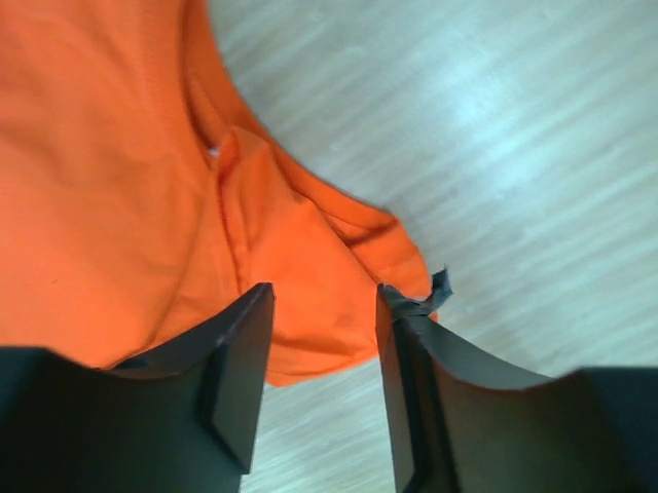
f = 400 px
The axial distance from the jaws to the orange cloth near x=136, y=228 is 9.7 centimetres.
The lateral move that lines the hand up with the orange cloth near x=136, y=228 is 12.7 centimetres left.
